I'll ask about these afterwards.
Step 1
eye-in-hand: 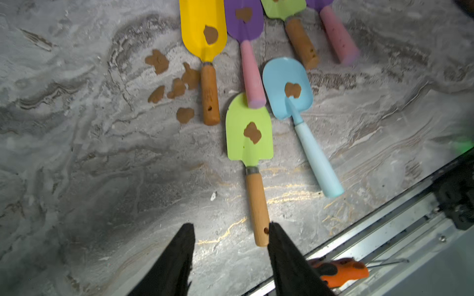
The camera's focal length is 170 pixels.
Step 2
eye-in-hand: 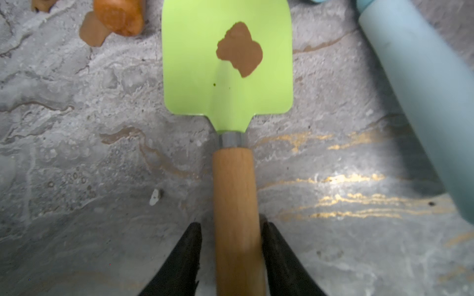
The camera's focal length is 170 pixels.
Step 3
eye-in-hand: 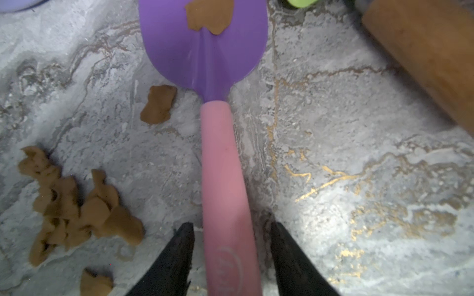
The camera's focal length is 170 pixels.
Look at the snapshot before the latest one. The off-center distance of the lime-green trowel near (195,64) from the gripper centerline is 0.02m left.
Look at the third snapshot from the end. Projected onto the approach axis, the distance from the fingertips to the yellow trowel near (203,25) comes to 0.24m.
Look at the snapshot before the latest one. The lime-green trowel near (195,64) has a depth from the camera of 0.10m.
